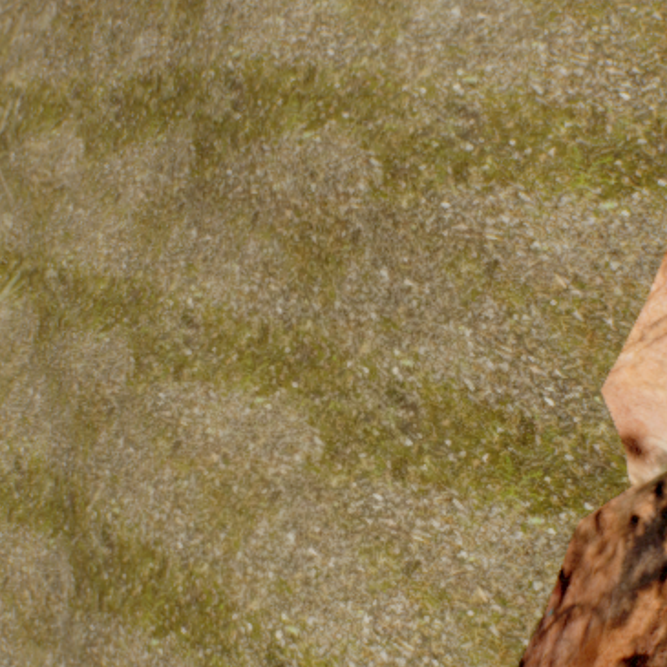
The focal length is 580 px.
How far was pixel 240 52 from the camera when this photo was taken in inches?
333

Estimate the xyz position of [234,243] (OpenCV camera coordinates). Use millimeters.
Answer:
(-1284, -1115, 8010)

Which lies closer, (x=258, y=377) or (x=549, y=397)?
(x=549, y=397)

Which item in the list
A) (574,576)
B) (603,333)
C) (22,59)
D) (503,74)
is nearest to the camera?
(574,576)

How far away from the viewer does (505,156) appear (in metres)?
6.29

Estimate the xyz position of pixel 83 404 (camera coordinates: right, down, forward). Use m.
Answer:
(-3.64, 1.10, 8.64)

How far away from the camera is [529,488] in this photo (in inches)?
217

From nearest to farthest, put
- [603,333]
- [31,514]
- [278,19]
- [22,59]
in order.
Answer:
[603,333]
[278,19]
[31,514]
[22,59]

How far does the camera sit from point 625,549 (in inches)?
173

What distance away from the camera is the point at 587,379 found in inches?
216

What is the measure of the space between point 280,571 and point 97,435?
376 cm

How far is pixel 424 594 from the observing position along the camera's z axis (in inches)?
211

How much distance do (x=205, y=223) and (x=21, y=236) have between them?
16.6 feet

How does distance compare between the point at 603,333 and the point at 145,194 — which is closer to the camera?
the point at 603,333

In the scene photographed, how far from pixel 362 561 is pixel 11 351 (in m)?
8.04

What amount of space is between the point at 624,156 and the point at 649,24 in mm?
1383

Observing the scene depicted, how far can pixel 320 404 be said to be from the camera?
6.69 metres

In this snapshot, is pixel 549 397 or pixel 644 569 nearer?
pixel 644 569

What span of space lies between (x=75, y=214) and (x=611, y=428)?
29.6 ft

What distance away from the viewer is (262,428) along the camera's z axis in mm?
6881

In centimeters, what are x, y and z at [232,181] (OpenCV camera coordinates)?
(-132, -195, 820)

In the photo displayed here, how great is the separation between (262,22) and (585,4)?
407cm

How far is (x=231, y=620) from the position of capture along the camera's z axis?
592cm
